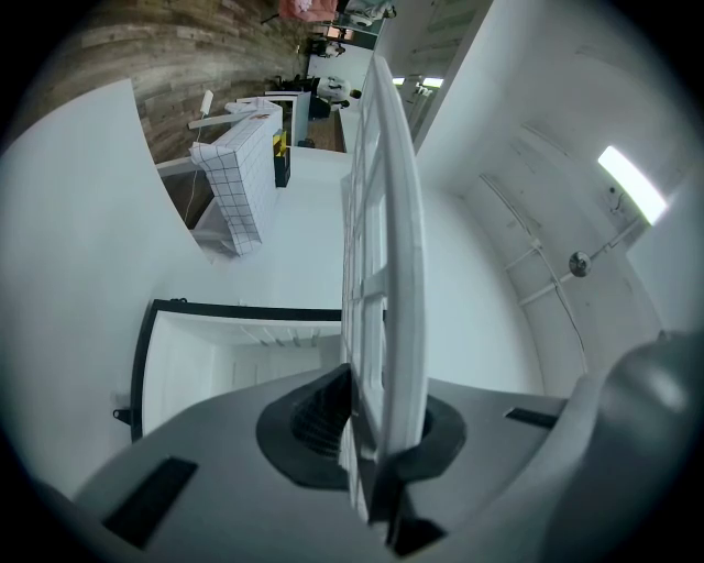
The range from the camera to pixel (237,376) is 345 mm.
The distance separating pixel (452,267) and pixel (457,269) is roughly 46 mm.
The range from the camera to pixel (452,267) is 1254 mm.
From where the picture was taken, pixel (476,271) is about 1322 mm away.
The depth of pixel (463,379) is 829 mm.
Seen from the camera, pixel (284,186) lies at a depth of 1155 mm.
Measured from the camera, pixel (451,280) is 1177 mm away.
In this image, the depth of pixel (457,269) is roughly 1252 mm.
